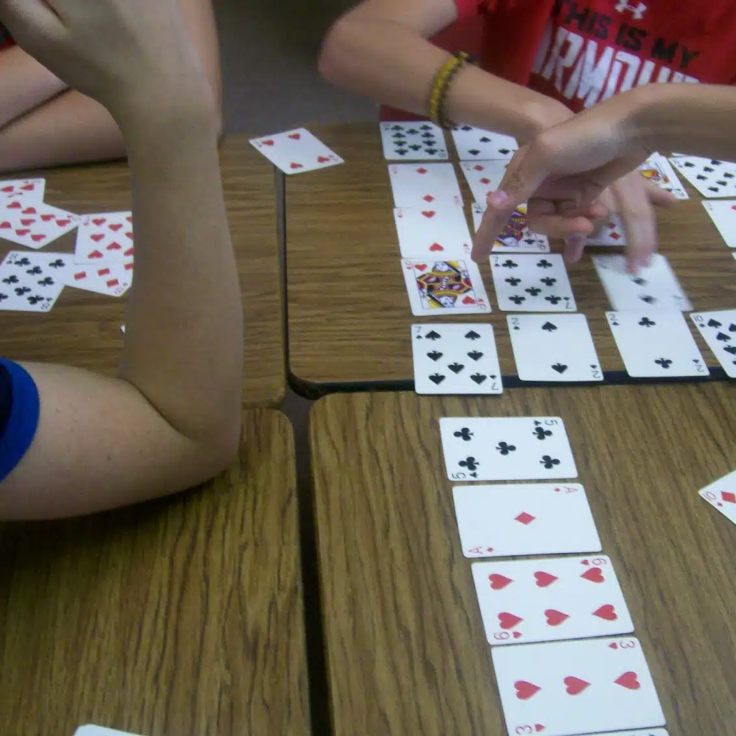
How far is the playing card at (551, 599) from me, looking through this camera? Use a full sentence.
The camera is separated from the playing card at (551, 599) by 26.1 inches.
Along the viewing direction, how far away is the surface at (446, 393)? Use a full sentence.
From the look of it, the surface at (446, 393) is 30.1 inches from the camera.
does the surface at (225, 432) exceed 50 inches in distance from the camera
Yes or no?
No
The surface at (216, 559) — depth? Use a full sentence.
In this image, the depth of the surface at (216, 559) is roughly 25.8 inches.
